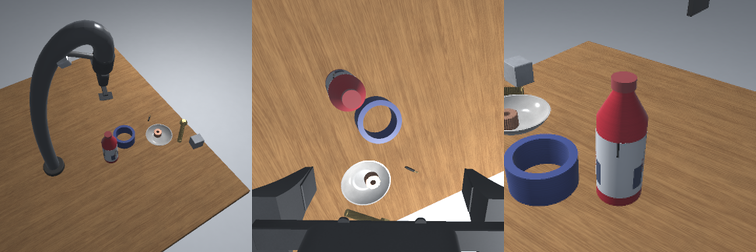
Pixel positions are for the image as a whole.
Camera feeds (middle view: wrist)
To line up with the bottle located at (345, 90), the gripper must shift left.
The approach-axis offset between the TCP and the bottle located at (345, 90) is 10.8in.
